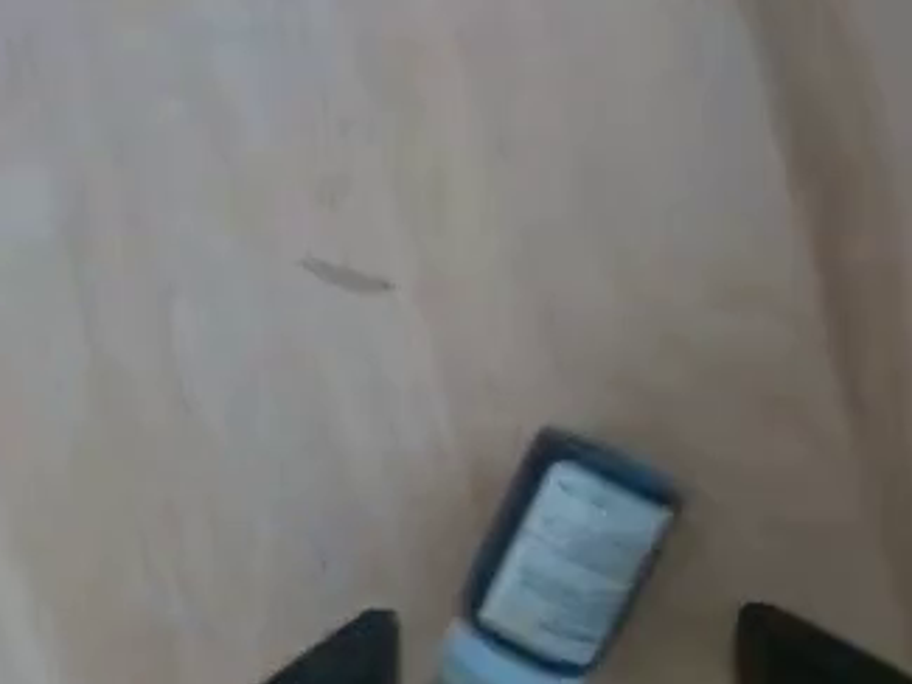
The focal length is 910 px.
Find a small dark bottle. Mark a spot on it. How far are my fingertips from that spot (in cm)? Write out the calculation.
Where the fingertips would meet: at (563, 639), depth ≈ 11.0 cm
Small dark bottle: at (554, 573), depth ≈ 9.9 cm
Forward = object depth − fingertip depth = 9.9 − 11.0 = -1.1 cm
Right of the fingertips ≈ -0.2 cm
Down from the fingertips ≈ -0.9 cm
Distance = √(forward² + right² + down²) = √((-1.1)² + (-0.2)² + (-0.9)²) = 1.4 cm
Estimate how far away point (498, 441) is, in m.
0.114
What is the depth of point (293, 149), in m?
0.116
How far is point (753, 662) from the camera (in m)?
0.101
